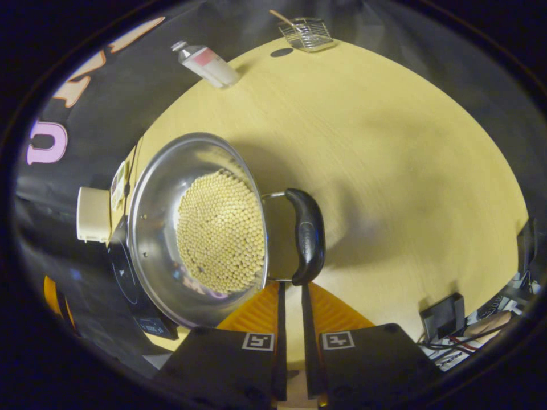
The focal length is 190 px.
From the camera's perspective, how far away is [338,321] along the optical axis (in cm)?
7.6

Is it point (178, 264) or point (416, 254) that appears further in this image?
point (178, 264)

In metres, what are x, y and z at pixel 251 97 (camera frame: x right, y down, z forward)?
(-0.044, -0.216, 0.270)

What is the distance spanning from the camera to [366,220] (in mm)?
167

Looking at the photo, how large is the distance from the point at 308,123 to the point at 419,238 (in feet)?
0.66

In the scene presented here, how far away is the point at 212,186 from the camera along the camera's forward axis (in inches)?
10.18

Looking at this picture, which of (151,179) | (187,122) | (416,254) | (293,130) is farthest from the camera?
(187,122)

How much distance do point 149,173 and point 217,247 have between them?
0.18 meters

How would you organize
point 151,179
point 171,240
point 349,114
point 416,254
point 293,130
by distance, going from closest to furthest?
point 416,254, point 349,114, point 293,130, point 151,179, point 171,240

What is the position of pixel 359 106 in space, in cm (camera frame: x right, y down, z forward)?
(10.7, -14.6, 18.5)

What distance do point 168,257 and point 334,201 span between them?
29.1 centimetres

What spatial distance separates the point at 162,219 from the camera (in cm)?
28.6

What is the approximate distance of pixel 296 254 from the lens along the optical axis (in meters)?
0.20

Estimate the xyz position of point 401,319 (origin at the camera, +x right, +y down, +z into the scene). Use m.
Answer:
(0.139, 0.145, 0.126)

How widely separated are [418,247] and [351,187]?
10.3 cm

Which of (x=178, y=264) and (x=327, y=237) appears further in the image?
(x=178, y=264)

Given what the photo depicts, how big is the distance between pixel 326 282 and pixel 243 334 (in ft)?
0.44

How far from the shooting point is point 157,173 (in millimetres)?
251

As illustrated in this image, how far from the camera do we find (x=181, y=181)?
0.28 meters

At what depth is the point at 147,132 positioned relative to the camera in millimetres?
460

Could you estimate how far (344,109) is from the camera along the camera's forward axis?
0.19 m

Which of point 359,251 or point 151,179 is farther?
point 151,179

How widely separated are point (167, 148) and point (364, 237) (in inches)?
11.34
